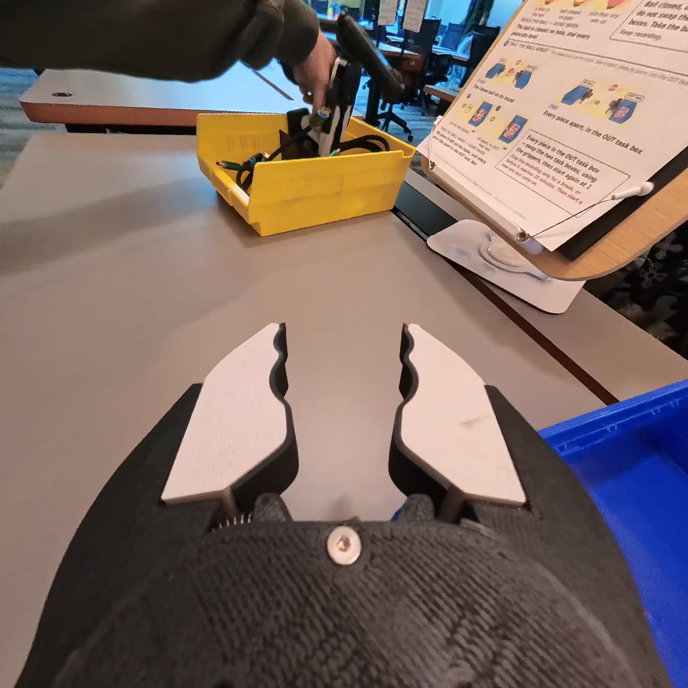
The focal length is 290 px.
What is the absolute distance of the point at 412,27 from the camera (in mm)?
2343

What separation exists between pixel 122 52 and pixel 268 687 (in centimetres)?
49.3

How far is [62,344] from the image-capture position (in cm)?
26.6

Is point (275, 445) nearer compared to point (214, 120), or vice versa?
point (275, 445)

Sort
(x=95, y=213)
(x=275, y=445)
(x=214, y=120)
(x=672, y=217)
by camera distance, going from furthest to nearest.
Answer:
(x=214, y=120), (x=95, y=213), (x=672, y=217), (x=275, y=445)

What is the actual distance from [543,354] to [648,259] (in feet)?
5.502

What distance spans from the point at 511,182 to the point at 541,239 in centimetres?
8.7

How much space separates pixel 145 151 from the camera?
0.581 meters

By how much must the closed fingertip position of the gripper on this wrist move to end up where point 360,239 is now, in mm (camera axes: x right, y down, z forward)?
(26, -158, 315)

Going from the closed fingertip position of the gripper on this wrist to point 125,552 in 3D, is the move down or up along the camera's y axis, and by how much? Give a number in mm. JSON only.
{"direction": "down", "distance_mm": 46}

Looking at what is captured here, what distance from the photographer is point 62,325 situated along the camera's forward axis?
0.919ft

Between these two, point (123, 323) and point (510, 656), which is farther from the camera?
point (123, 323)

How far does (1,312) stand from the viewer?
28.0cm

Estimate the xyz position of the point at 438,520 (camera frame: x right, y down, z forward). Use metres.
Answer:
(0.022, 0.042, 0.068)

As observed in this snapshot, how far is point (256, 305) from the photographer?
0.333 metres

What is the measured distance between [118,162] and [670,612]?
0.876 meters

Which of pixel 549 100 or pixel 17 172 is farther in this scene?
pixel 17 172

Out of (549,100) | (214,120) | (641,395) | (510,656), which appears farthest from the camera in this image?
(214,120)

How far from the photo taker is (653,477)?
0.252 meters

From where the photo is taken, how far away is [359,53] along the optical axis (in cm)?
42.5

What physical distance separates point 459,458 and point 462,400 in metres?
0.020

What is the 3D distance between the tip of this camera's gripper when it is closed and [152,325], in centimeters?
24.6

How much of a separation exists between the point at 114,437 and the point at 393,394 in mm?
231

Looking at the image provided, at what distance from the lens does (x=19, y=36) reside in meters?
0.262

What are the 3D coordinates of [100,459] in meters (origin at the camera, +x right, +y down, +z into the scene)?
(-0.176, 0.083, 0.208)

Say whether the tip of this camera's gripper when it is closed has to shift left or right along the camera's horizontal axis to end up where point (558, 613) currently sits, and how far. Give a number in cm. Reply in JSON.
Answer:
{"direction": "right", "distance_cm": 3.2}

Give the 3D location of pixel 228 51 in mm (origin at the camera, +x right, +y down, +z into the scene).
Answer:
(-138, -351, 346)
